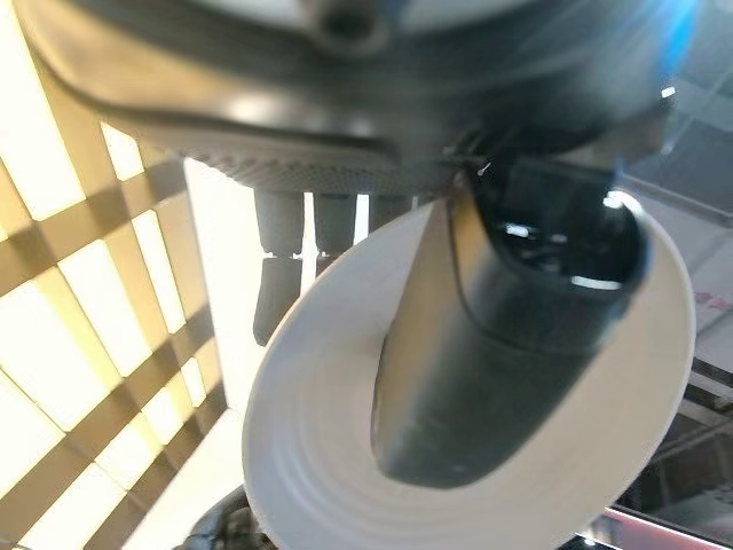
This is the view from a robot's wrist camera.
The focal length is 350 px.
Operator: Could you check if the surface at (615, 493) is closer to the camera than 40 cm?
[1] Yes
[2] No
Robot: 1
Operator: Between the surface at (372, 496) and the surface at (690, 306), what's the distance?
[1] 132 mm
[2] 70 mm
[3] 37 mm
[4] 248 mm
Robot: 1
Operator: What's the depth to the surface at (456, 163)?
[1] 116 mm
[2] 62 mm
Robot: 2
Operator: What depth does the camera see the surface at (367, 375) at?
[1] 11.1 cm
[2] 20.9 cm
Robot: 1
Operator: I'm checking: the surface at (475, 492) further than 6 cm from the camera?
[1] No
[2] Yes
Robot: 2
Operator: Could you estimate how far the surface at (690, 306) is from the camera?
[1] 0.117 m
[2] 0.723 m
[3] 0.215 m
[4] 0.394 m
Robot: 1
